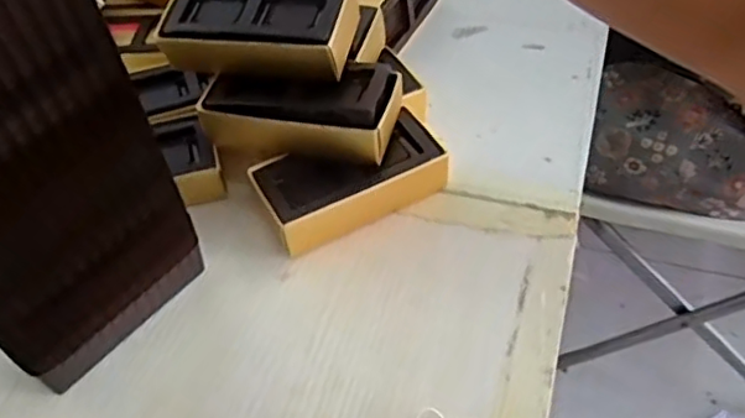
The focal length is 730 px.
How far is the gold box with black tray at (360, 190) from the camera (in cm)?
46.4
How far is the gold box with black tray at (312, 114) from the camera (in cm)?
45.5
